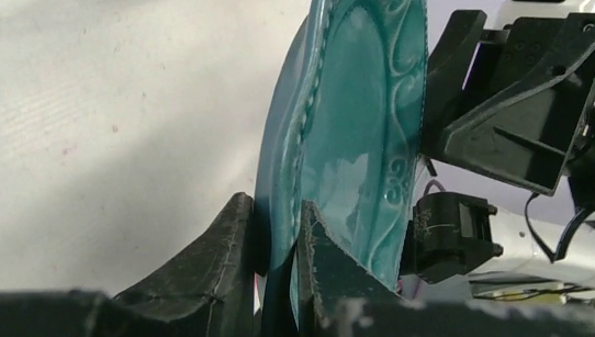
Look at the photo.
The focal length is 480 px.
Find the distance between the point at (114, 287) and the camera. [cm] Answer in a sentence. The z-distance from the camera to the point at (114, 287) is 31.9 cm.
